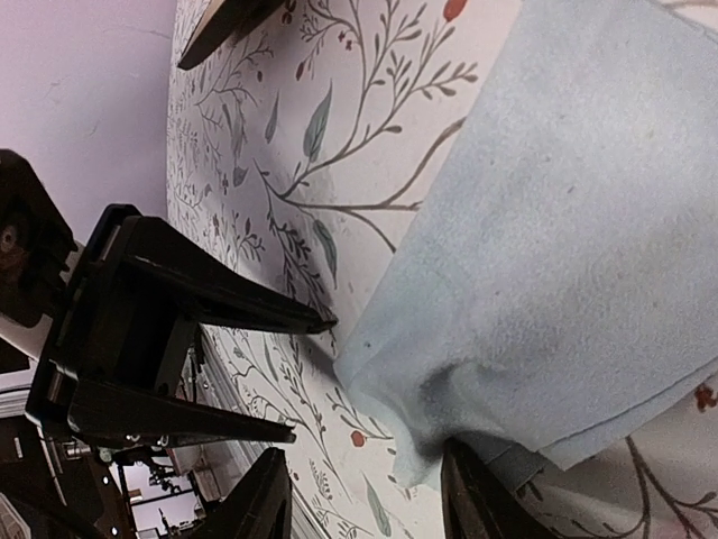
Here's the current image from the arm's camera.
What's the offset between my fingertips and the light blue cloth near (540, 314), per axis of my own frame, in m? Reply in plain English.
0.034 metres to the right, 0.048 metres up and 0.003 metres back to reach the light blue cloth.
